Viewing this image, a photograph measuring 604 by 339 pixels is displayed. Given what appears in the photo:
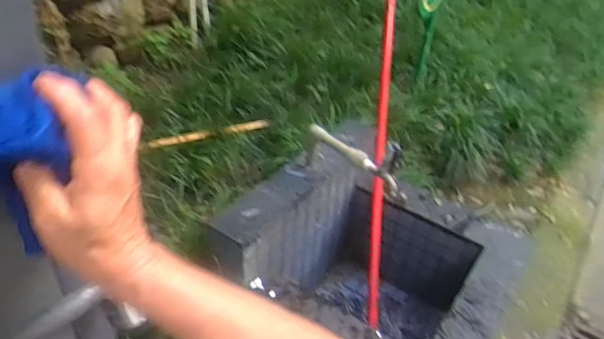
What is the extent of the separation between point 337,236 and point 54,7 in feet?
4.286

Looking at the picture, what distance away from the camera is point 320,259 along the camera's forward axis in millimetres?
1498

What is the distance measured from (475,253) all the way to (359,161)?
0.452m

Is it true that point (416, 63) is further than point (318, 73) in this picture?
Yes

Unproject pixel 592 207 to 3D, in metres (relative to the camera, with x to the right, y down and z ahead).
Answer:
(1.273, 0.166, 2.129)

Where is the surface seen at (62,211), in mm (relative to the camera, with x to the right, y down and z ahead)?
(-144, 25, 290)

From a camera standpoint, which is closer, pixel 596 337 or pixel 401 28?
pixel 596 337

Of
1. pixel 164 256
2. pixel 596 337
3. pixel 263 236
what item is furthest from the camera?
pixel 596 337

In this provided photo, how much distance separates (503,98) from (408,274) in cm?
115.8

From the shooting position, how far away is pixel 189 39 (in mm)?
2293

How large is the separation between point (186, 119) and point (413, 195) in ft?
2.750

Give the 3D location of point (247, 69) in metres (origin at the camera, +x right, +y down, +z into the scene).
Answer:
(-0.227, -0.416, 2.001)

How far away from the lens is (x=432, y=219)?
4.612 ft

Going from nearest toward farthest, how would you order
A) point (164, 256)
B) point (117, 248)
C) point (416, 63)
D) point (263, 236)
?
point (117, 248), point (164, 256), point (263, 236), point (416, 63)

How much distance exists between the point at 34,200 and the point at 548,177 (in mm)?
2281

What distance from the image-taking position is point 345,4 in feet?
8.887

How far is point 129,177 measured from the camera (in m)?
0.314

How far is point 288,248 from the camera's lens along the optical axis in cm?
127.0

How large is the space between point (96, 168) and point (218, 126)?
1.425 metres

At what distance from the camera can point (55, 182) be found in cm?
29.7

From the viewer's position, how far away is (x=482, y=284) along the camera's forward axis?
1196 mm

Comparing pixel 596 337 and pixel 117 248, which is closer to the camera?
pixel 117 248

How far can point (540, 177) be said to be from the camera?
7.129 feet
